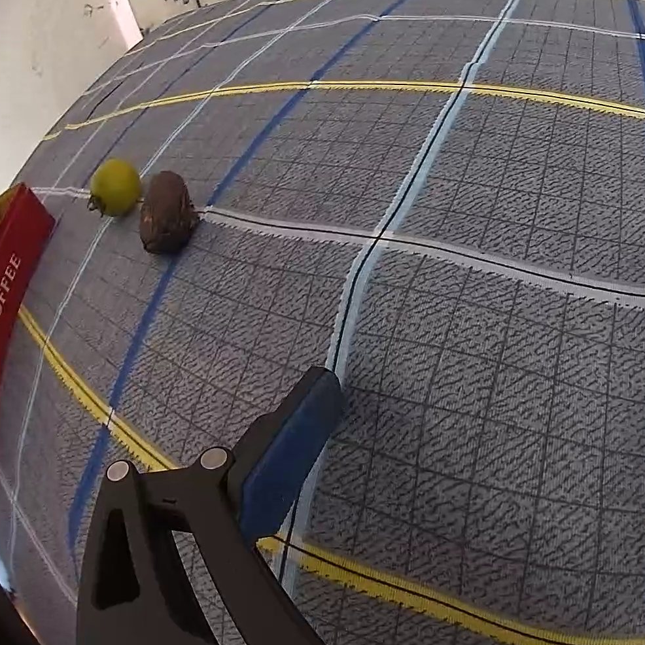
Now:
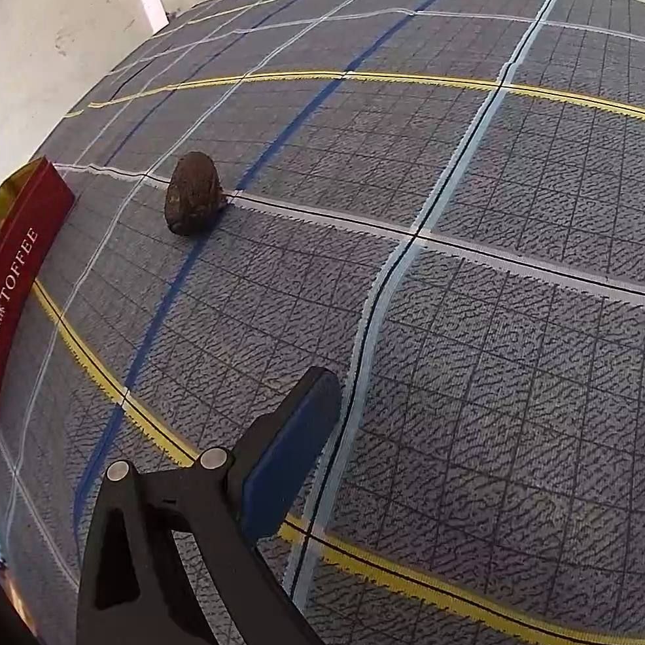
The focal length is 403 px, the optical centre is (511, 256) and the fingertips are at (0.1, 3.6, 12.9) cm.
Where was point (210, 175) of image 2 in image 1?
[181, 194]
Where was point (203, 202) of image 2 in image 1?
[175, 221]
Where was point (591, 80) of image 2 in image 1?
[553, 75]
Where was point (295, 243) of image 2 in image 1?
[265, 259]
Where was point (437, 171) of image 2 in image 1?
[400, 176]
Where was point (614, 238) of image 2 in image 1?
[578, 235]
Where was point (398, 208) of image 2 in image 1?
[361, 214]
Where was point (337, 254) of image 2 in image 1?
[306, 267]
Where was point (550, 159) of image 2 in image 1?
[512, 158]
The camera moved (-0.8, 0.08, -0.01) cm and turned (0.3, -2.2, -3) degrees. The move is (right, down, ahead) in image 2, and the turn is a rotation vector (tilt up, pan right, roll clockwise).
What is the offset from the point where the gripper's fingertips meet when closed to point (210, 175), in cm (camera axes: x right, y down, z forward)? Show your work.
In image 1: (181, 194)
Lens distortion: too large to triangulate
Depth ~ 13.9 cm
Right of the camera ~ -13.3 cm
Down from the camera ~ -3.6 cm
Offset = (right, down, depth) - fingertips = (-13.3, -3.6, 13.9) - (0.1, 3.6, 12.9) = (-13.4, -7.2, 1.0) cm
Between the fingers? no
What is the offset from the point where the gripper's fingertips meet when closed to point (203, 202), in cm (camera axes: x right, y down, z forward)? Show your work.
In image 1: (175, 221)
Lens distortion: too large to triangulate
Depth ~ 13.6 cm
Right of the camera ~ -13.4 cm
Down from the camera ~ -2.3 cm
Offset = (right, down, depth) - fingertips = (-13.4, -2.3, 13.6) - (0.1, 3.6, 12.9) = (-13.5, -5.9, 0.7) cm
Between the fingers? no
